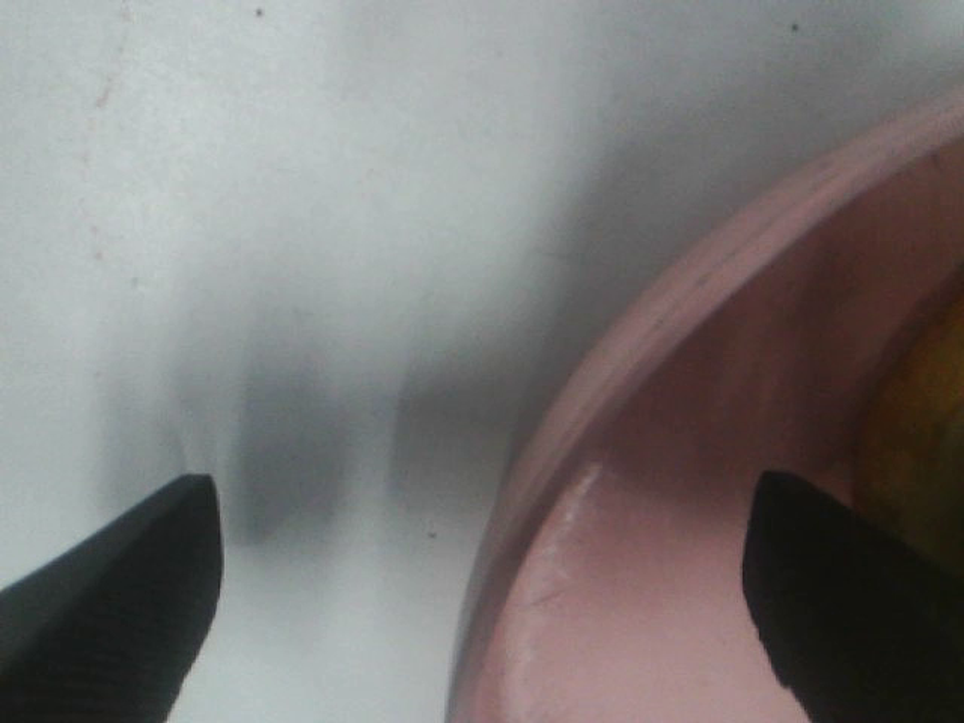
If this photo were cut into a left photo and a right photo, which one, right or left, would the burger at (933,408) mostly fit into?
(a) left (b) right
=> (b) right
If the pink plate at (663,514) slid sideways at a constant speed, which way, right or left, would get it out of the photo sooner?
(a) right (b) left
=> (a) right
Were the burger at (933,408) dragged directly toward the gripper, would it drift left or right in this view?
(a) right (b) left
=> (b) left
